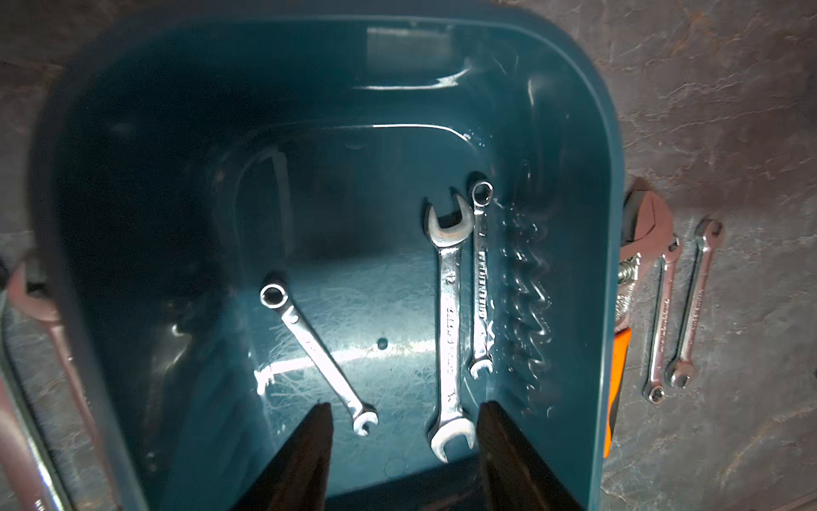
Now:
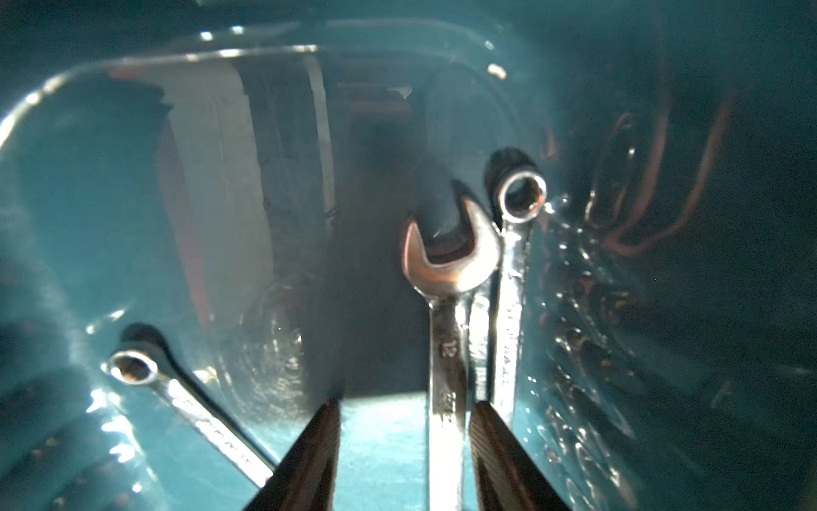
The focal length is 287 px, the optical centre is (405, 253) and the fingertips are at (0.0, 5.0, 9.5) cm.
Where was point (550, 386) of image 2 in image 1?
[505, 297]
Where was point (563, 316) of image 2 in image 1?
[507, 254]
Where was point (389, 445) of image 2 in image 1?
[415, 353]
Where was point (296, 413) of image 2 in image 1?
[360, 328]
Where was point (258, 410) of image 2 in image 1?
[336, 327]
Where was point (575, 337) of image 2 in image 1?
[513, 263]
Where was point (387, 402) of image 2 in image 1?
[415, 321]
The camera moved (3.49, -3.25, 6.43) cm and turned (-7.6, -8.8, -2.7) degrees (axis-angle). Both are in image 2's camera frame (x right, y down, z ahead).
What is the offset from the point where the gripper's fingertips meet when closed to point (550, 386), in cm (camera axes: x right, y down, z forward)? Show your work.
Match in image 1: (505, 297)
Lens distortion: small
Without the rotation = (505, 297) rotated by (7.6, 8.8, 2.7) degrees = (555, 266)
Parallax in y = 266 - 386 = -120 px
Pixels from centre = 266 - 253 = 13 px
Depth = (focal length × move down - pixels from centre × move ahead) / parallax = (287 × (-3.25) - 13 × 6.43) / (-120) = (-932.75 - 83.59) / (-120) = -1016.34 / (-120) = 8.5 cm
Right of the camera ≈ 4.3 cm
Down from the camera ≈ 3.7 cm
From the fingertips = (right, down, depth) - fingertips = (4.3, 3.7, 8.5) - (0.0, 5.0, 9.5) = (4.3, -1.3, -1.0) cm
Between the fingers? maybe
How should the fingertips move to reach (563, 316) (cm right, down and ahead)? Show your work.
Match in image 1: (507, 254)
Lens distortion: small
Without the rotation = (507, 254) rotated by (7.6, 8.8, 2.7) degrees = (562, 221)
Parallax in y = 221 - 316 = -95 px
Pixels from centre = 221 - 253 = -32 px
Depth = (focal length × move down - pixels from centre × move ahead) / parallax = (287 × (-3.25) - (-32) × 6.43) / (-95) = (-932.75 - (-205.76)) / (-95) = -726.99 / (-95) = 7.7 cm
Right of the camera = (x - centre x) × depth / focal length = (563 - 405) × 7.7 / 287 = 4.2 cm
Down from the camera = (y - centre y) × depth / focal length = (316 - 253) × 7.7 / 287 = 1.7 cm
From the fingertips = (right, down, depth) - fingertips = (4.2, 1.7, 7.7) - (0.0, 5.0, 9.5) = (4.2, -3.3, -1.8) cm
Between the fingers? no
